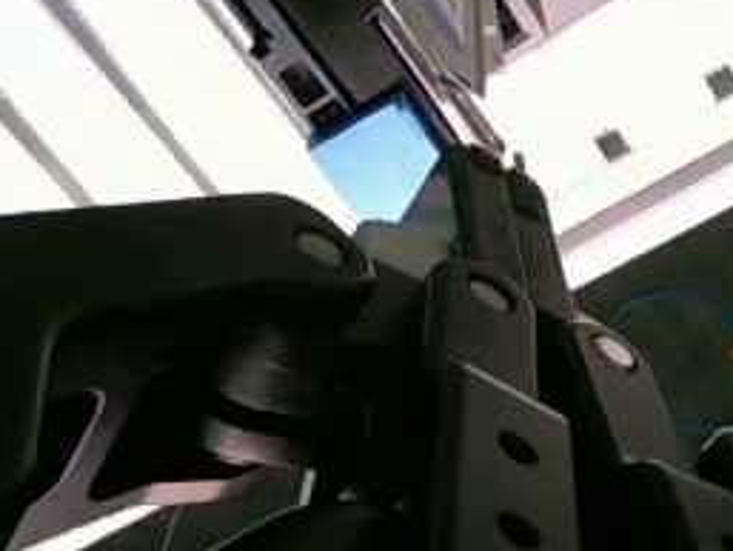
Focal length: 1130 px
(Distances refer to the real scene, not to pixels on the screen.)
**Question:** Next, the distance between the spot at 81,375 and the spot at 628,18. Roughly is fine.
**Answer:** 29 cm.

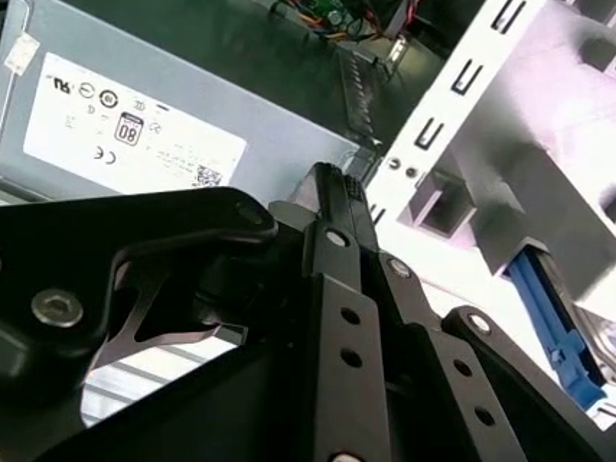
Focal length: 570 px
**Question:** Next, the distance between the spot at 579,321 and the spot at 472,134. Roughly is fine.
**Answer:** 13 cm.

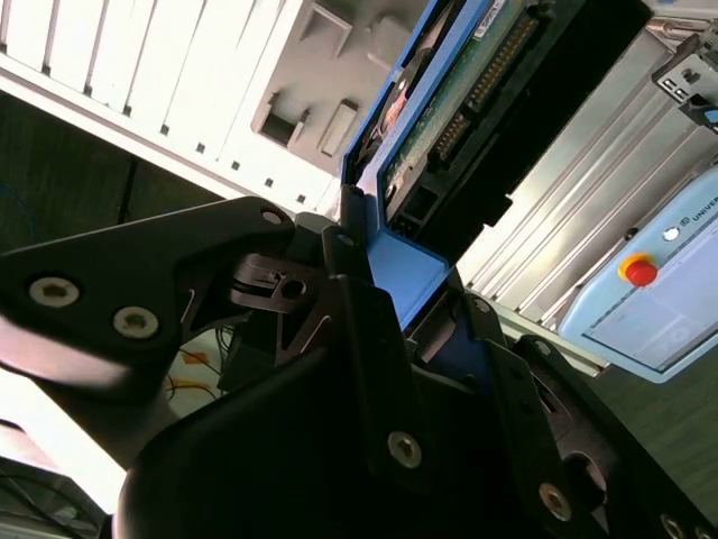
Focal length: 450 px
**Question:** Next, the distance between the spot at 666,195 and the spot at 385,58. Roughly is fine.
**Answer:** 35 cm.

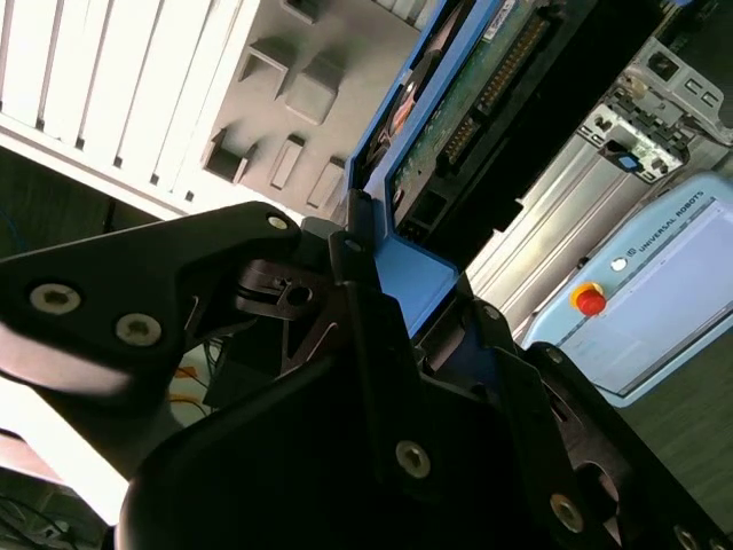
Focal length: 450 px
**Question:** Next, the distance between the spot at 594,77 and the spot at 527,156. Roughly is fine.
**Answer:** 2 cm.

